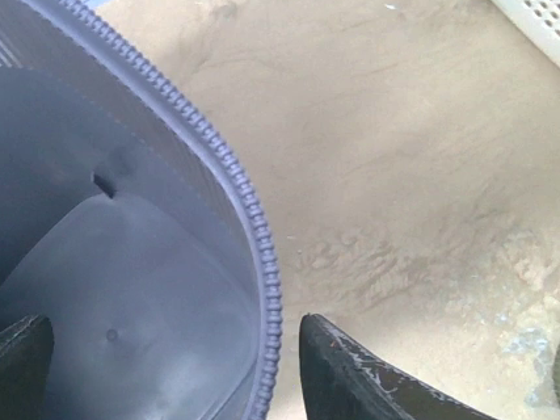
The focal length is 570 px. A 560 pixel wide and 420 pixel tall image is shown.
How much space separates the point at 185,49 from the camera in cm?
48.4

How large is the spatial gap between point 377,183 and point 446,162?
0.054m

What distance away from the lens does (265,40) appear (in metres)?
0.483

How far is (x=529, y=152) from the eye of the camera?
0.452 metres

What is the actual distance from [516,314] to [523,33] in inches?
8.47

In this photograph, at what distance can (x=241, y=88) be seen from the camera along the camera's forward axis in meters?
0.474

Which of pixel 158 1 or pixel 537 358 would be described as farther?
pixel 158 1

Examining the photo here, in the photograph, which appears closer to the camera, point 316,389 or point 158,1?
point 316,389

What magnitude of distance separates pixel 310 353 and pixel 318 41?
0.389 meters

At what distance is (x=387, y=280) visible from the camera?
0.434 m

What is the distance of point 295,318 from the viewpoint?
1.410ft

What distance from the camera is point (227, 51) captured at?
482 mm

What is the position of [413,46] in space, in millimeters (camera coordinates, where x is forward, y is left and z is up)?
(476, -105, 131)

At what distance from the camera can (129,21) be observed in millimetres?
493

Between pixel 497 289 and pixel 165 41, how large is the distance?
332mm

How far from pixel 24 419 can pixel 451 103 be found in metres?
0.416

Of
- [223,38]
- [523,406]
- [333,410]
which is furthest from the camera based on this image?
[223,38]

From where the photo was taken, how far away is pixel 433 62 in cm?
47.2

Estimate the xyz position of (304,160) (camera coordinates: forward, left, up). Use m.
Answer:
(0.458, -0.018, 0.039)

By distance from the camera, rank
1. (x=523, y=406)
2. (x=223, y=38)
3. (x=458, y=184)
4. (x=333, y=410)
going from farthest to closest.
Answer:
1. (x=223, y=38)
2. (x=458, y=184)
3. (x=523, y=406)
4. (x=333, y=410)

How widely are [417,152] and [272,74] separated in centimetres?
13.3

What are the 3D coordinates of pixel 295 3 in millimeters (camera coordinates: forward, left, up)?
(489, -11, 174)

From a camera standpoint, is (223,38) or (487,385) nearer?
(487,385)
